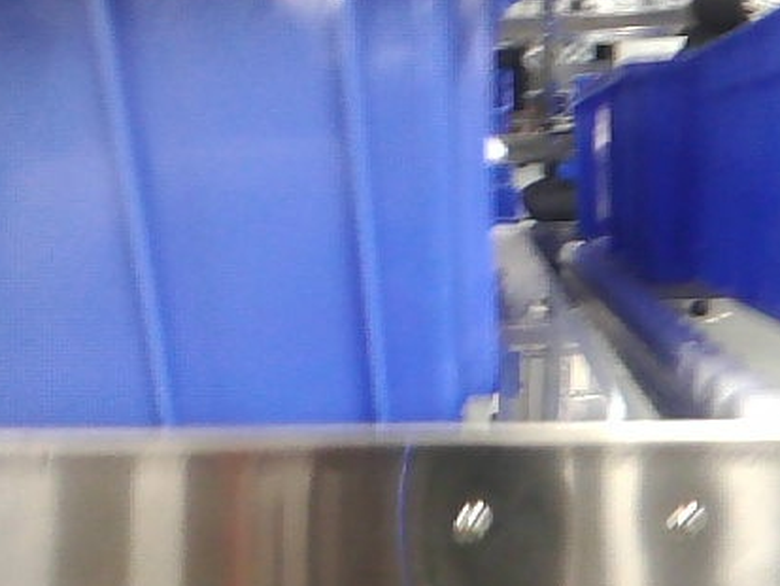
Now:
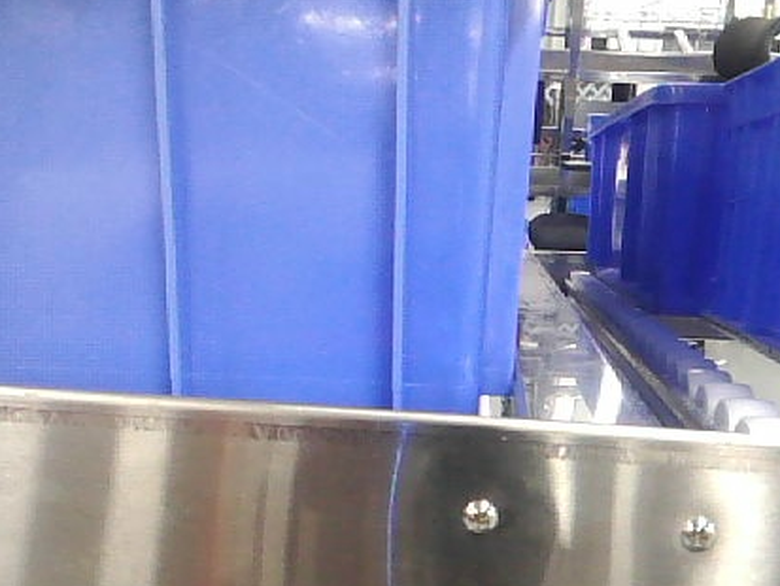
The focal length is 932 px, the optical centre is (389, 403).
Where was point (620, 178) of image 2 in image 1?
[602, 145]
